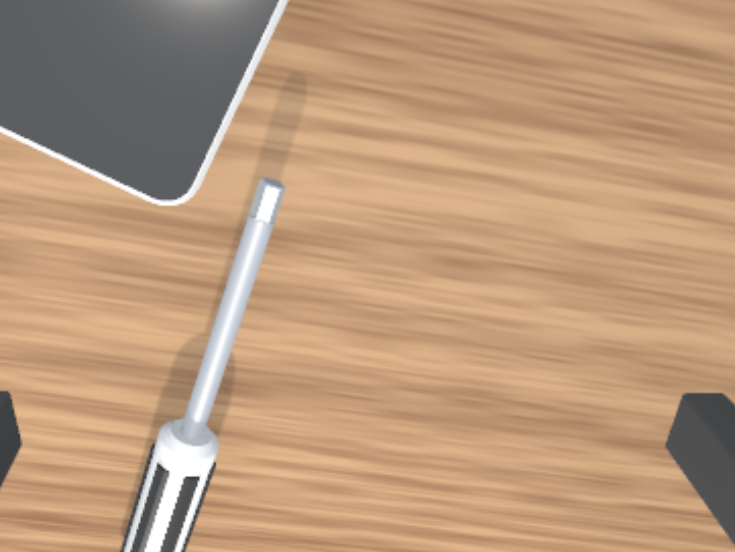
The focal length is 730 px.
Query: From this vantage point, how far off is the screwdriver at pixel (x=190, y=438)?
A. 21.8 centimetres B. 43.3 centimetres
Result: A
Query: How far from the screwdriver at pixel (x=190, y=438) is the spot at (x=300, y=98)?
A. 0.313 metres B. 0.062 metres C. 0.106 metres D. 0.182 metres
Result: C
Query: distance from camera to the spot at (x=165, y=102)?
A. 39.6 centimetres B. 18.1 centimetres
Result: B
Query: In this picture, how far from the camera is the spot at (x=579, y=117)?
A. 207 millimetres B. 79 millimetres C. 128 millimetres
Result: A
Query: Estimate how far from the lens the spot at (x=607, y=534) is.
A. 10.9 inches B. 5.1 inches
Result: A
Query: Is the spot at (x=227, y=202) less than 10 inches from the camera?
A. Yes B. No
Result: A
